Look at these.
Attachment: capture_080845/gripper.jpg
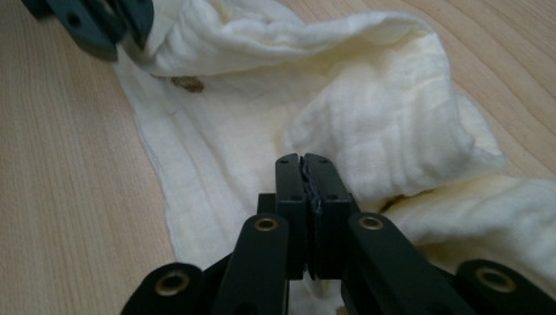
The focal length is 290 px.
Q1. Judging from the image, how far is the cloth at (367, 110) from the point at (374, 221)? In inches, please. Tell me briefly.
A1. Close to 1.3 inches.

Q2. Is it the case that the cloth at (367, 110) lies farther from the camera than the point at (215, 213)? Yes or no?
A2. no

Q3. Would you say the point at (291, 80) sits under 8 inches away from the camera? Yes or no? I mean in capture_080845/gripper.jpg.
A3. yes

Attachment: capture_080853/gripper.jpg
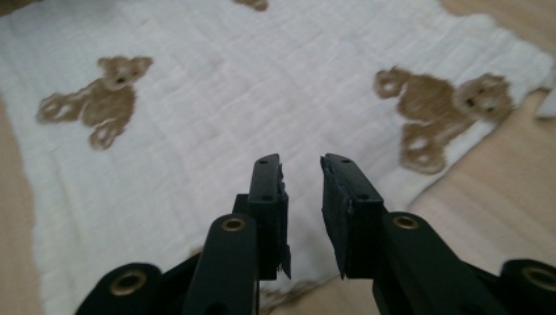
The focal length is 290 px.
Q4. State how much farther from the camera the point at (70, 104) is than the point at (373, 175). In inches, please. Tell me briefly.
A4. By about 1.7 inches.

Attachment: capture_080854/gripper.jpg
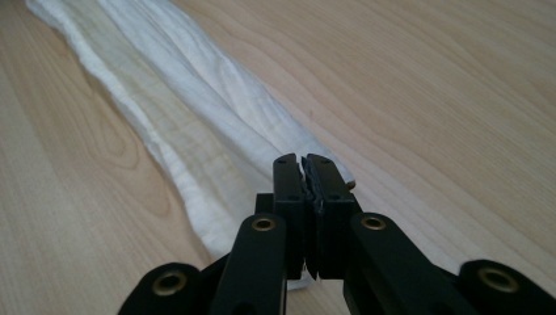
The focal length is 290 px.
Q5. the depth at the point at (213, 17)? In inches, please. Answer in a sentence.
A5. I'd say 9.0 inches.

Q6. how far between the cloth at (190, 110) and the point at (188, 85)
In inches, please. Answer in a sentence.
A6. They're about 0.8 inches apart.

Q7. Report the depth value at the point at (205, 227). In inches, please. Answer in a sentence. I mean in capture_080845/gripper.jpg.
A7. I'd say 4.5 inches.

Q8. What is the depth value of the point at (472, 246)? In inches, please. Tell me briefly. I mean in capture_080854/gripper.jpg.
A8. 5.4 inches or so.

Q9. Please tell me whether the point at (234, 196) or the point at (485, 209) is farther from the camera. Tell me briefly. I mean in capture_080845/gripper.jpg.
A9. The point at (234, 196).

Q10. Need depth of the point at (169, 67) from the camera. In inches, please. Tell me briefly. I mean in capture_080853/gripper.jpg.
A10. 7.6 inches, roughly.

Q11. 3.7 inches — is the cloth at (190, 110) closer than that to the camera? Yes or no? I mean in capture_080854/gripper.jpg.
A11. no

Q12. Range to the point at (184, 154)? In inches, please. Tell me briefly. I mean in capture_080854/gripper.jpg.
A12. Close to 6.4 inches.

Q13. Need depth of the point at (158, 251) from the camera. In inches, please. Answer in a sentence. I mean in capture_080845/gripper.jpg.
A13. It's about 4.5 inches away.

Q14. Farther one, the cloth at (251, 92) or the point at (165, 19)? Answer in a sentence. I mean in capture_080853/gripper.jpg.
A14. The farther one is the point at (165, 19).

